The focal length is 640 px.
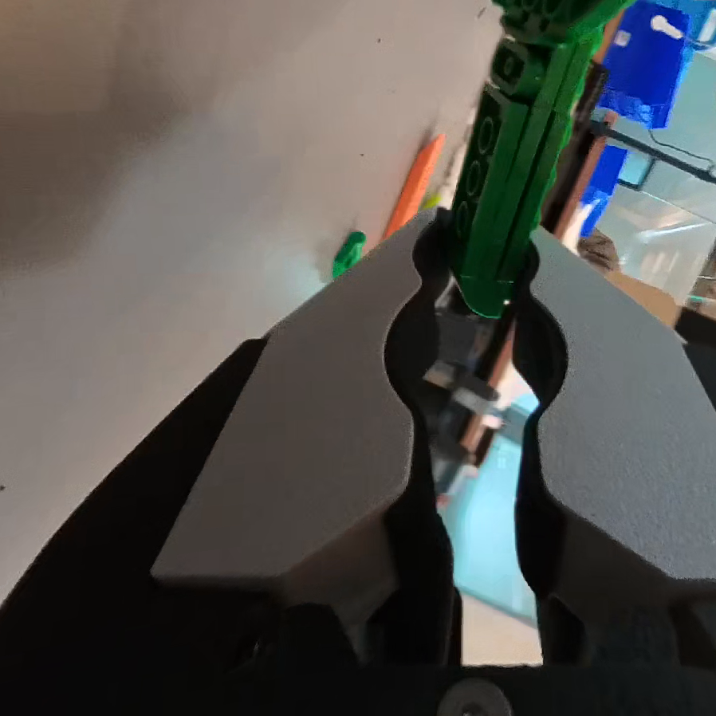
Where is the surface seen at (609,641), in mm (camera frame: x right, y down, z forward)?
(24, 25, 59)

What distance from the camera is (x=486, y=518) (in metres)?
4.252

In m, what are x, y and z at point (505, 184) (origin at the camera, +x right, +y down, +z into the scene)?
(0.026, -0.030, 0.103)

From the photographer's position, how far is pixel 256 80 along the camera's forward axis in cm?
10.7

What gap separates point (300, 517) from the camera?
7.5 centimetres

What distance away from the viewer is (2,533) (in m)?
0.109

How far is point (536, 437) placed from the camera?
3.09 inches

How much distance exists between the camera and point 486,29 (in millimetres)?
253

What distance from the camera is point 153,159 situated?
0.093m

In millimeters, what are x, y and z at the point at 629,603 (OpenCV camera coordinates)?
(29, 25, 65)

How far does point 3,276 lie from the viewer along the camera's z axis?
8.0 cm

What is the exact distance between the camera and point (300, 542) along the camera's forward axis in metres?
0.073
